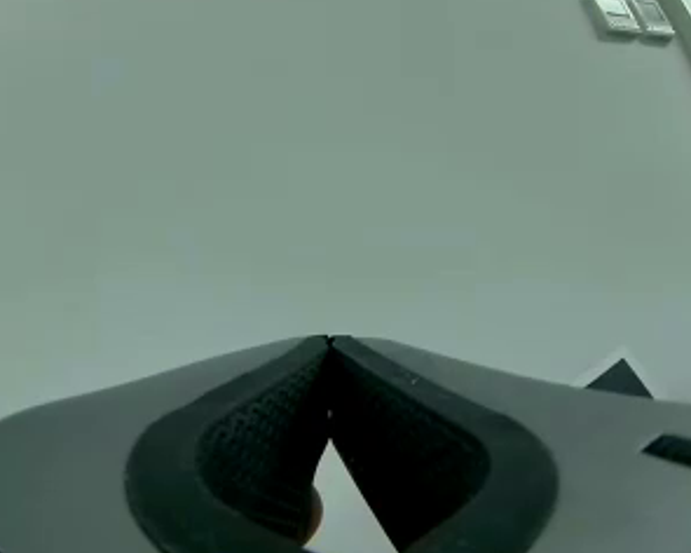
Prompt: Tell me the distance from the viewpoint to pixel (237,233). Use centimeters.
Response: Approx. 36.7 centimeters.

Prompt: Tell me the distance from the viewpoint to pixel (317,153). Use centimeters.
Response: Approx. 37.8 centimeters.

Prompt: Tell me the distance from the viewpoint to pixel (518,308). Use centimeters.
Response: Approx. 39.5 centimeters.

